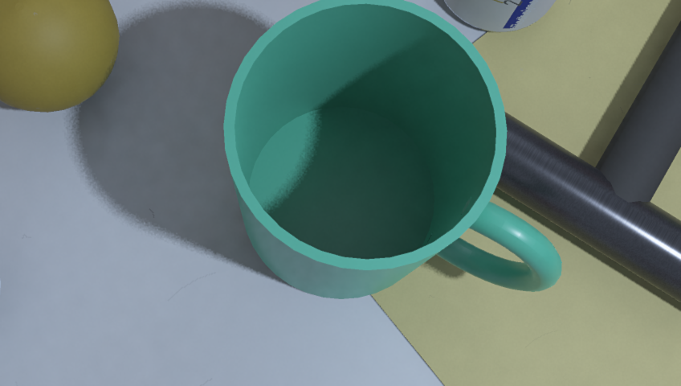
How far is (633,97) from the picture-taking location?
1.252ft

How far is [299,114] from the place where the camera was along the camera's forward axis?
0.365 meters

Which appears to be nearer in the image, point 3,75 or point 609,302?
point 3,75

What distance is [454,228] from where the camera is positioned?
9.98 inches

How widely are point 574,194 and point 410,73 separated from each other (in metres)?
0.084

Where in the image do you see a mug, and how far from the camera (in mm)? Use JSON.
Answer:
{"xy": [373, 152], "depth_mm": 366}

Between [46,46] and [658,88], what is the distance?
23.0 cm

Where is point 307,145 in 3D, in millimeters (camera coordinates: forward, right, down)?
(365, -13, -19)

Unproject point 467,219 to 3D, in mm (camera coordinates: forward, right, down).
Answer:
(254, 35, 7)

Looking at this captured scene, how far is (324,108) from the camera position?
1.208 ft

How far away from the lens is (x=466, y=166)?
0.300 meters

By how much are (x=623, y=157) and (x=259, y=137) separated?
5.47 inches

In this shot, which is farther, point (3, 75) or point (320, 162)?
point (320, 162)

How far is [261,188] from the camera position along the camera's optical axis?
1.183ft

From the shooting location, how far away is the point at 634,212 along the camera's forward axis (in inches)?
13.59

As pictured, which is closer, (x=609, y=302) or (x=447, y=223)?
(x=447, y=223)

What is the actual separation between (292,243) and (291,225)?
4.29 inches

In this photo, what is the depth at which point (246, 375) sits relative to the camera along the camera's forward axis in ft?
1.157
